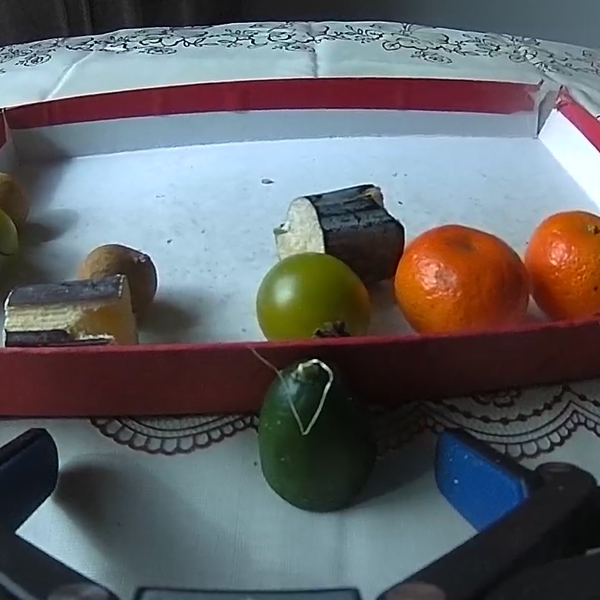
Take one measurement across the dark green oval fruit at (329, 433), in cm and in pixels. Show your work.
Physical span ≈ 2.7 cm
Opposite edges: (259, 443), (371, 428)
Apparent span = √((371 - 259)² + (443 - 428)²) = 113 px
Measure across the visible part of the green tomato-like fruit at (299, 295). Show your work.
Physical span ≈ 3.2 cm
Opposite edges: (256, 299), (366, 291)
Apparent span = √((366 - 256)² + (299 - 291)²) = 110 px
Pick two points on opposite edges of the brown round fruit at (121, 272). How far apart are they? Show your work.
Physical span ≈ 2.5 cm
Opposite edges: (89, 253), (155, 292)
Apparent span = √((155 - 89)² + (292 - 253)²) = 77 px
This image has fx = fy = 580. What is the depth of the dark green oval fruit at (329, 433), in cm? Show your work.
Distance = focal length · physical span / apparent span = 580 · 2.7 / 113 = 13.9 cm
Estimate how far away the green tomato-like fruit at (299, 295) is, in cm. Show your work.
Distance = focal length · physical span / apparent span = 580 · 3.2 / 110 = 16.9 cm
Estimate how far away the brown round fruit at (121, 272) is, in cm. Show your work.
Distance = focal length · physical span / apparent span = 580 · 2.5 / 77 = 18.8 cm
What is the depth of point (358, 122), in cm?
29.8
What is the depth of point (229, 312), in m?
0.20
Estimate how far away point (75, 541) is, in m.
0.14
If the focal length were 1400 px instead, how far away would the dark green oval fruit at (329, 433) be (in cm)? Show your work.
Distance = focal length · physical span / apparent span = 1400 · 2.7 / 113 = 33.5 cm
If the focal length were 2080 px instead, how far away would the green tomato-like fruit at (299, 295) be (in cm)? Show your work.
Distance = focal length · physical span / apparent span = 2080 · 3.2 / 110 = 60.5 cm
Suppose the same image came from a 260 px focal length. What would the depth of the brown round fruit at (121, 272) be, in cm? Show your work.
Distance = focal length · physical span / apparent span = 260 · 2.5 / 77 = 8.4 cm
